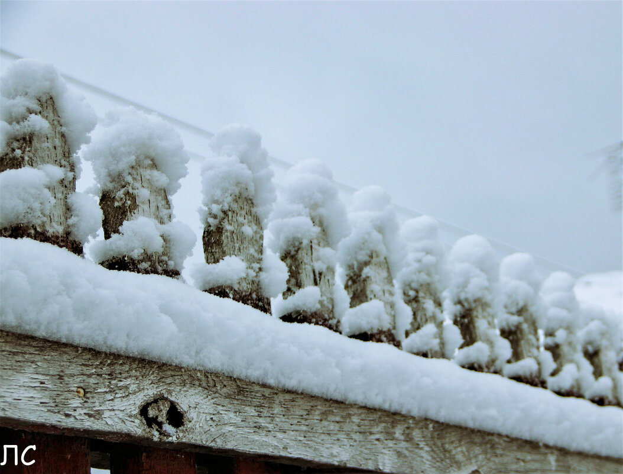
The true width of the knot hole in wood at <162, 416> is 4.5 centimeters.
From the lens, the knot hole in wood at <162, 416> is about 73.6 centimeters away.
